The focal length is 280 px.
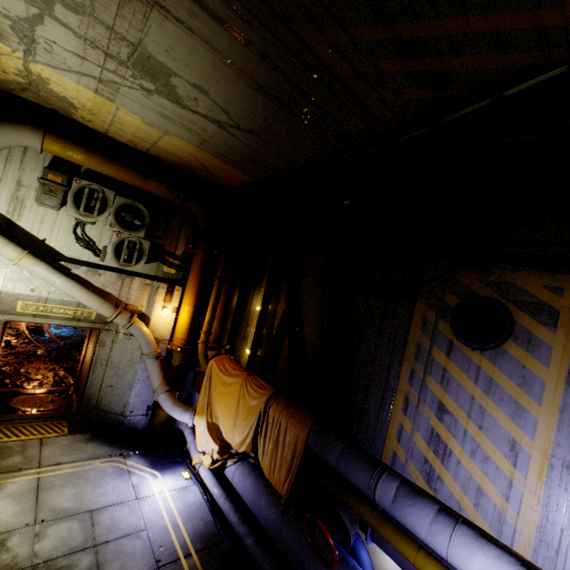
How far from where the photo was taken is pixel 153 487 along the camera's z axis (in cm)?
588

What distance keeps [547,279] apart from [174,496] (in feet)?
24.7

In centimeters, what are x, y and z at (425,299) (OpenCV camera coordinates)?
(252, 26, 511)

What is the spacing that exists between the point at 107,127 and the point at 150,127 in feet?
4.29

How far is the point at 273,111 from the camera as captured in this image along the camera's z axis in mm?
4344

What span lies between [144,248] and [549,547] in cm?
873

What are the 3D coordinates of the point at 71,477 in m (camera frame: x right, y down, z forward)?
(-4.21, 3.81, 5.63)

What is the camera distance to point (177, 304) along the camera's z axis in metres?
8.09

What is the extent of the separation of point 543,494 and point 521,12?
5.13m

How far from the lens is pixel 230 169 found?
6.96 m

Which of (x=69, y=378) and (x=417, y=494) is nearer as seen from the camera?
(x=417, y=494)

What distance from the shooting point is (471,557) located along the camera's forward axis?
3002 millimetres

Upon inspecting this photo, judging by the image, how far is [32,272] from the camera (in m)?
6.03

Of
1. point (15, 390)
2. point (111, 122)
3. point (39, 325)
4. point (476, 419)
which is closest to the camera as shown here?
point (476, 419)

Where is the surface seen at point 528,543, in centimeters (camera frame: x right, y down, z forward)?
(303, 322, 355)

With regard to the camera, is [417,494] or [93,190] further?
[93,190]

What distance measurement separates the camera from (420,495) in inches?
142

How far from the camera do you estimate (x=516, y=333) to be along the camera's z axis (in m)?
4.06

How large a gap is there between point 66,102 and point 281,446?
7.84 metres

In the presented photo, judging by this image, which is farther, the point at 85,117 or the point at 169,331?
the point at 169,331

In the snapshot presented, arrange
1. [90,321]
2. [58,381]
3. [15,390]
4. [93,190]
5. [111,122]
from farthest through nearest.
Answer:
[58,381], [15,390], [90,321], [93,190], [111,122]

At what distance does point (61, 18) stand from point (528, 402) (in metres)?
7.75

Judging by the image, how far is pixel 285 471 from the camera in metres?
5.15
